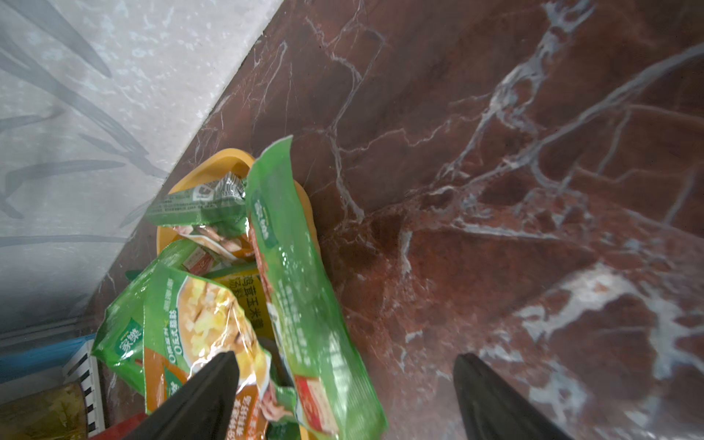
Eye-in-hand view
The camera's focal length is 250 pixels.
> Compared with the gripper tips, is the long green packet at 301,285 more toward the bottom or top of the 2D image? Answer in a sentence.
The long green packet at 301,285 is closer to the top edge than the gripper tips.
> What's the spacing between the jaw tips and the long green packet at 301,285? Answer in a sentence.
The gap from the gripper tips to the long green packet at 301,285 is around 33 millimetres.
